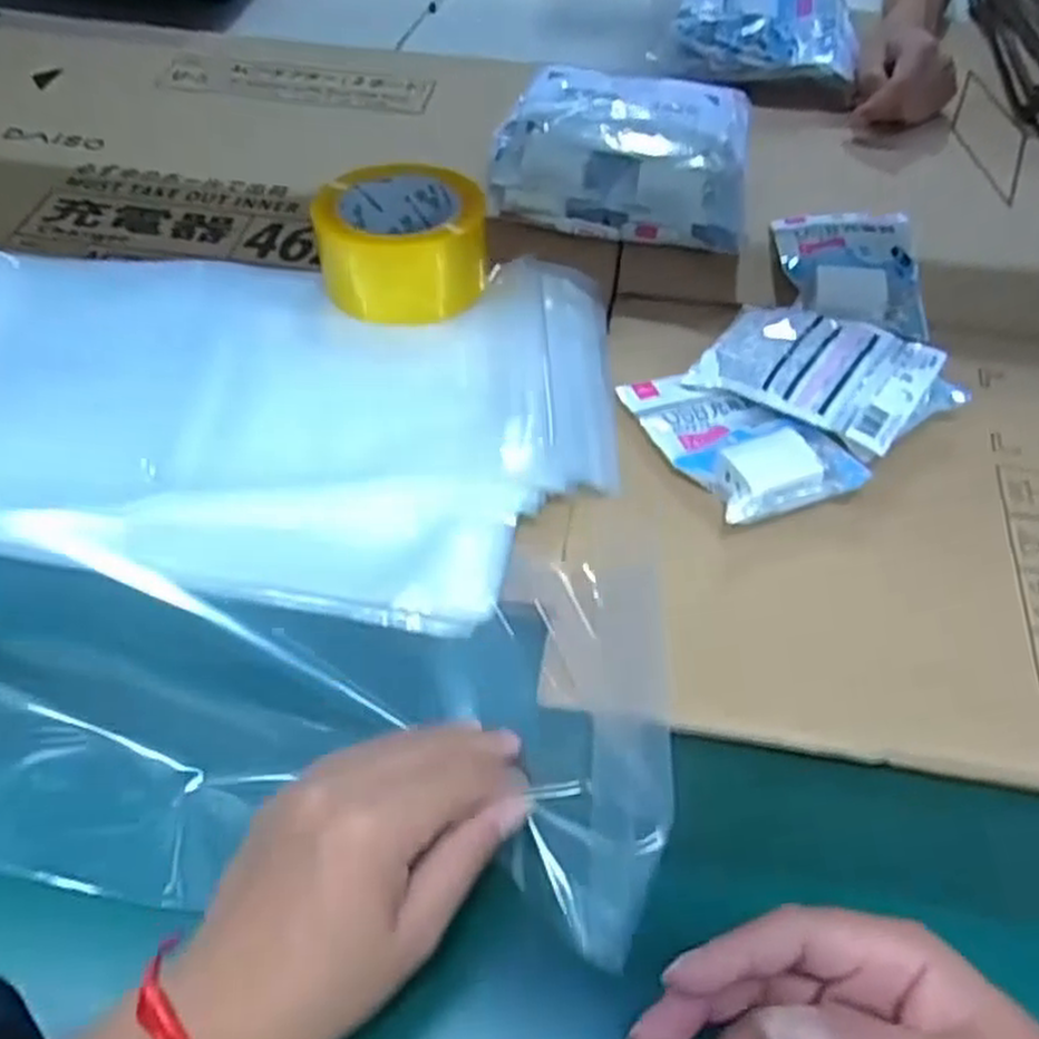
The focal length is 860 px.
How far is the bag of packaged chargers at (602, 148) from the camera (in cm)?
63.6
